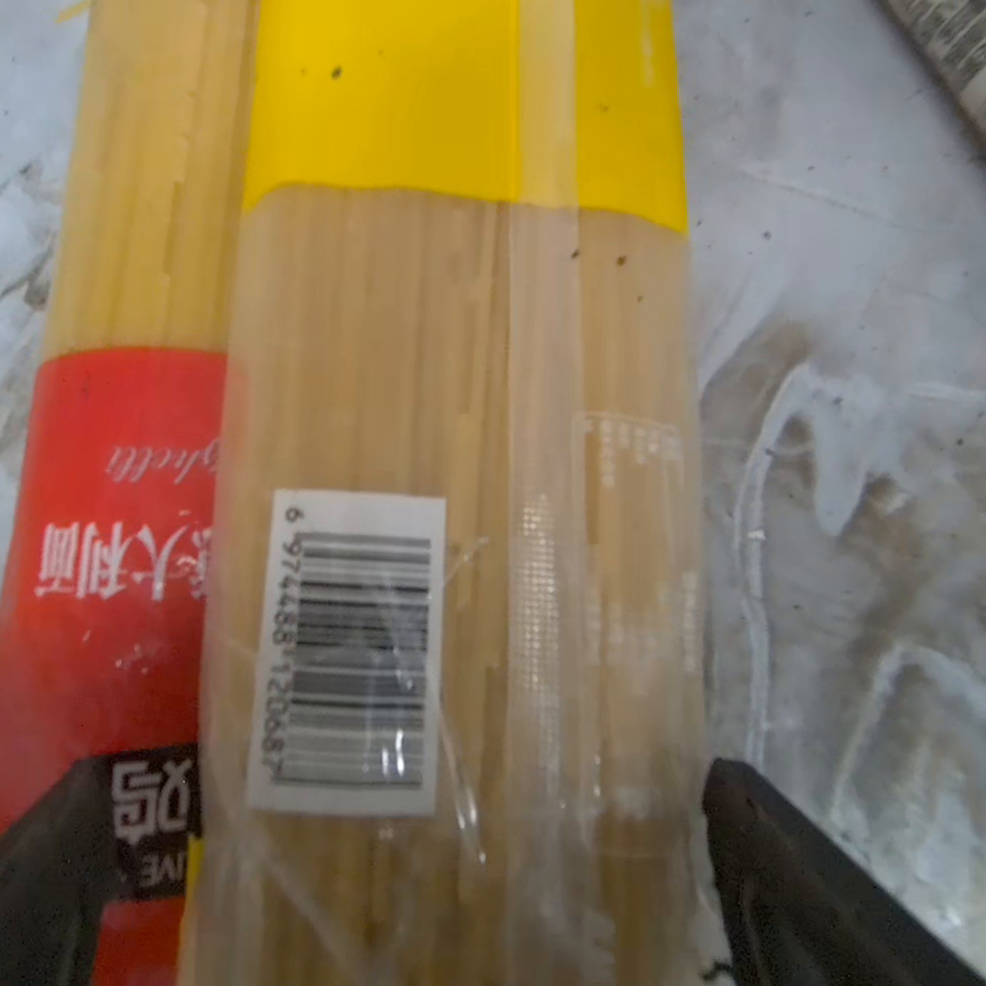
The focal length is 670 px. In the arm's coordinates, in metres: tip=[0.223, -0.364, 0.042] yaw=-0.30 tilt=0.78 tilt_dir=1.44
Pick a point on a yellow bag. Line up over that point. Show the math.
Yellow bag: at (464, 266)
Spot straight below the gripper: (406, 815)
Offset right in the picture ≈ 0.011 m
Offset up in the picture ≈ 0.073 m
Picture right, in the arm's axes = (cos(yaw), sin(yaw)) = (cos(-0.30), sin(-0.30)) = (0.955, -0.296)
Picture up, in the arm's axes = (-sin(yaw), cos(yaw)) = (0.296, 0.955)
Move = offset right × picture right + offset up × picture up = 0.011 × (0.955, -0.296) + 0.073 × (0.296, 0.955) = (0.032, 0.066) m
New position = tip + move = (0.223, -0.364) + (0.032, 0.066) = (0.255, -0.298) m
Distance to move = √(0.032² + 0.066²) = 0.073 m
Lined up before the move (within 0.02 m)? 0.073 ≥ 0.02, so no
